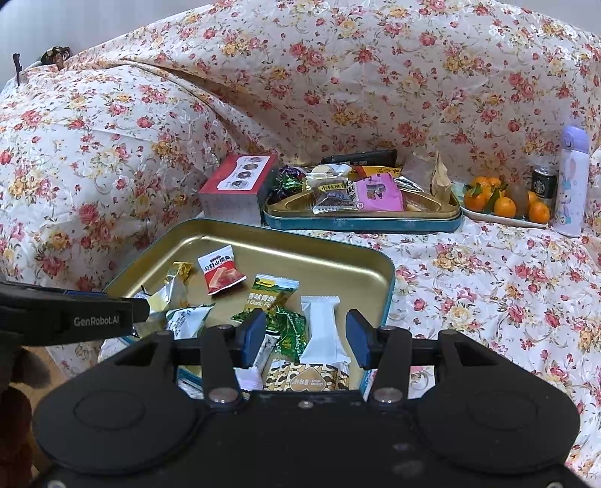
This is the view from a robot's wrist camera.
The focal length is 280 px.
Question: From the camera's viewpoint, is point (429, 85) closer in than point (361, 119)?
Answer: yes

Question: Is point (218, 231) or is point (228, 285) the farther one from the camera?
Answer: point (218, 231)

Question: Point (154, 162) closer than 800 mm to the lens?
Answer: yes

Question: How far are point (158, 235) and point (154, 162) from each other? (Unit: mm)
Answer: 115 mm

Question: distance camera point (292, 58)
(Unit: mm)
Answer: 393 mm

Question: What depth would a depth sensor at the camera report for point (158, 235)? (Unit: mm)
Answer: 394 mm

